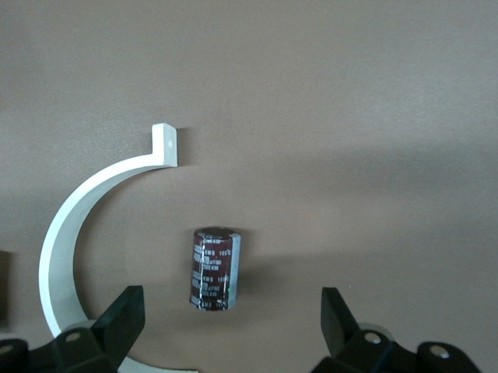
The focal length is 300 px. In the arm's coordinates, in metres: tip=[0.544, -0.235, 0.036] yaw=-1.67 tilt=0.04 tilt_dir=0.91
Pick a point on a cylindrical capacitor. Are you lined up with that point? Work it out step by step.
Cylindrical capacitor: pixel (216, 245)
Going straight down, the gripper lands at: (235, 287)
Error right in the picture ≈ -0.011 m
Error up in the picture ≈ 0.029 m
Picture right, in the arm's axes = (cos(yaw), sin(yaw)) = (cos(-1.67), sin(-1.67)) = (-0.099, -0.995)
Picture up, in the arm's axes = (-sin(yaw), cos(yaw)) = (0.995, -0.099)
Move = error right · picture right + error up · picture up = -0.011 · (-0.099, -0.995) + 0.029 · (0.995, -0.099) = (0.030, 0.008) m
Target = tip + move = (0.544, -0.235) + (0.030, 0.008) = (0.574, -0.227) m
Length of the move = √(0.030² + 0.008²) = 0.031 m
Lined up (within 0.02 m)? 0.031 ≥ 0.02, so no
